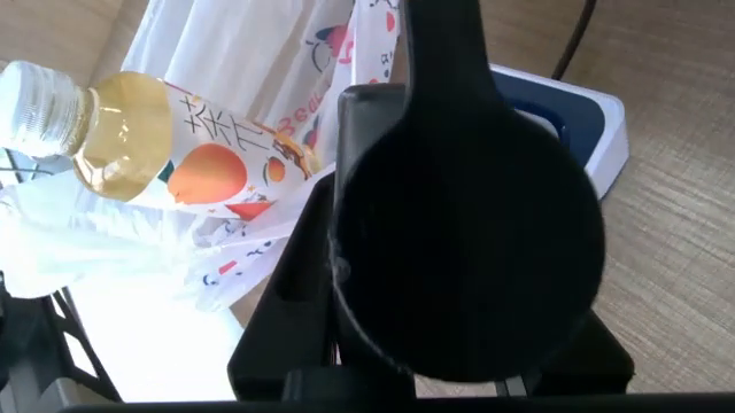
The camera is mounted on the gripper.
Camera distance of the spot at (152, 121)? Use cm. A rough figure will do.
Its depth is about 19 cm.
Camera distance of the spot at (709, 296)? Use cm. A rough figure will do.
Its depth is about 15 cm.
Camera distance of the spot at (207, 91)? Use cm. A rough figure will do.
Its depth is about 31 cm.
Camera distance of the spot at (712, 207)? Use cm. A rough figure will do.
Its depth is about 16 cm.
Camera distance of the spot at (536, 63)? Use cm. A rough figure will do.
Its depth is about 21 cm.
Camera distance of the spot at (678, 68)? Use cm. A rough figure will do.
Its depth is about 18 cm.
